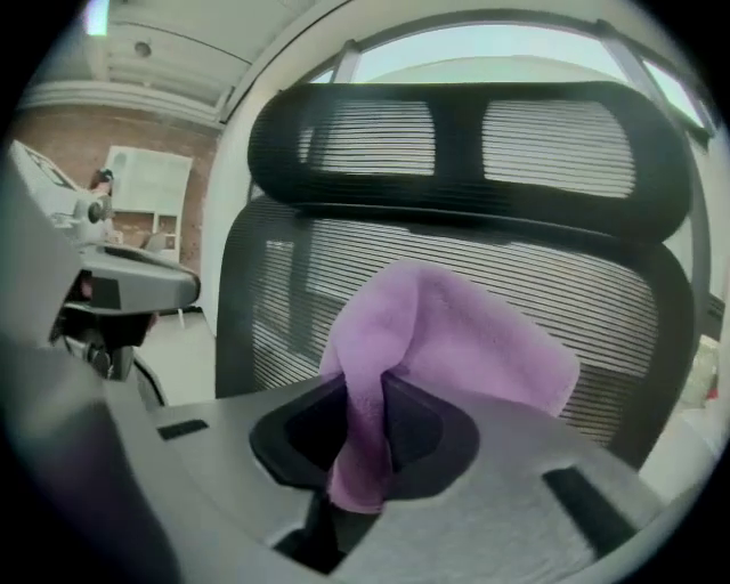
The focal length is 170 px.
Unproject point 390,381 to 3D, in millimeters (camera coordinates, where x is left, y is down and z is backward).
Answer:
(-14, 55, -94)

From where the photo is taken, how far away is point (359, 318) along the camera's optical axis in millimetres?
105

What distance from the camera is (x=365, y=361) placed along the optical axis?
0.096 meters

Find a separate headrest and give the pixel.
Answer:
[456,144]

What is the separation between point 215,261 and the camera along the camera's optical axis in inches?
46.90

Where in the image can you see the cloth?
(456, 342)

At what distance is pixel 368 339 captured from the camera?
10.0 centimetres

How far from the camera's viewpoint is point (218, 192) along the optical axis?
106.9cm

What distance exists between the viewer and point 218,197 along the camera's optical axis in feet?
3.559

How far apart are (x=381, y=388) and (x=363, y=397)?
12mm

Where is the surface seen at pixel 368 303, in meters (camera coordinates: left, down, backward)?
(-0.002, 0.010, -0.107)

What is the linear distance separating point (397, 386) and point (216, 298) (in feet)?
5.826

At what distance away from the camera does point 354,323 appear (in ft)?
0.342

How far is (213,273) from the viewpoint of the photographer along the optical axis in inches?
47.07
